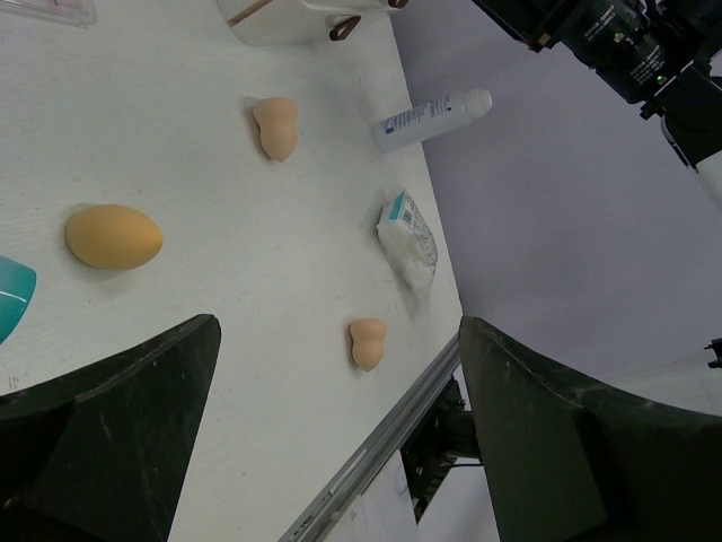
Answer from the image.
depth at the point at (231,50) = 396 mm
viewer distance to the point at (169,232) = 317 mm
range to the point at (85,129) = 276 mm
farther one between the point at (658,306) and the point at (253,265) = the point at (658,306)
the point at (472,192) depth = 790 mm
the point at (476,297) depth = 835 mm
